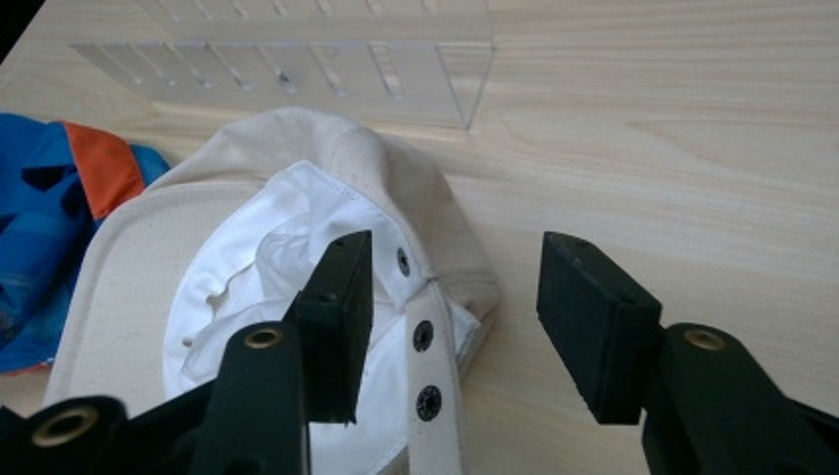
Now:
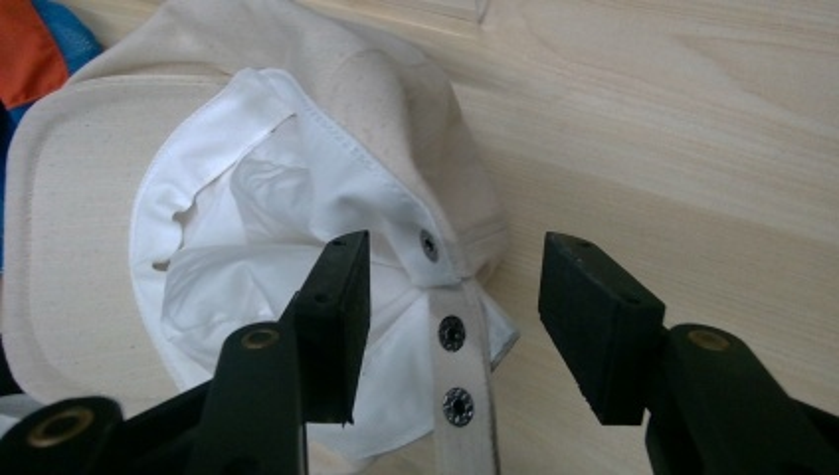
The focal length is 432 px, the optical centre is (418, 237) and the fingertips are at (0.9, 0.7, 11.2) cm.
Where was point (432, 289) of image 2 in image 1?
[408, 303]
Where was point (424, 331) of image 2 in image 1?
[402, 344]
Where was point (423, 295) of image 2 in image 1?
[403, 316]
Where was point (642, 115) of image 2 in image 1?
[611, 185]
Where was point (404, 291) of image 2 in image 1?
[390, 319]
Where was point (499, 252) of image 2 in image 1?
[486, 299]
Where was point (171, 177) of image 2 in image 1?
[210, 266]
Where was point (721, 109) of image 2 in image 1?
[679, 174]
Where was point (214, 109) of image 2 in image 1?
[251, 208]
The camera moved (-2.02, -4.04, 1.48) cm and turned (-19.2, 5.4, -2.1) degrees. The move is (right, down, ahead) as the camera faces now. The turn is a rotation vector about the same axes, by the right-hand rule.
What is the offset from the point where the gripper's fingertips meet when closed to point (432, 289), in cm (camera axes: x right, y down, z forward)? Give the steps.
In image 1: (408, 303)
Lens distortion: small
Corrected for the turn = (408, 303) rotated by (19.2, -5.4, 2.1) degrees = (367, 156)
Disparity in y = 156 - 289 = -133 px
Pixels from centre = 156 - 237 = -81 px
Depth = (focal length · move down - pixels from centre · move ahead) / disparity = (432 · (-4.04) - (-81) · 1.48) / (-133) = (-1745.28 - (-119.88)) / (-133) = -1625.4 / (-133) = 12.2 cm
Right of the camera = (x - centre x) · depth / focal length = (432 - 418) · 12.2 / 432 = 0.4 cm
Down from the camera = (y - centre y) · depth / focal length = (289 - 237) · 12.2 / 432 = 1.5 cm
Offset = (right, down, depth) - fingertips = (0.4, 1.5, 12.2) - (0.9, 0.7, 11.2) = (-0.5, 0.8, 1.0) cm
Would closing now pinch that exact spot? maybe
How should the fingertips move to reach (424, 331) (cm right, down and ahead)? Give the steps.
In image 1: (402, 344)
Lens distortion: small
Corrected for the turn = (402, 344) rotated by (19.2, -5.4, 2.1) degrees = (360, 196)
Disparity in y = 196 - 331 = -135 px
Pixels from centre = 196 - 237 = -41 px
Depth = (focal length · move down - pixels from centre · move ahead) / disparity = (432 · (-4.04) - (-41) · 1.48) / (-135) = (-1745.28 - (-60.68)) / (-135) = -1684.6 / (-135) = 12.5 cm
Right of the camera = (x - centre x) · depth / focal length = (424 - 418) · 12.5 / 432 = 0.2 cm
Down from the camera = (y - centre y) · depth / focal length = (331 - 237) · 12.5 / 432 = 2.7 cm
Offset = (right, down, depth) - fingertips = (0.2, 2.7, 12.5) - (0.9, 0.7, 11.2) = (-0.7, 2.0, 1.3) cm
Would closing now pinch that exact spot? no
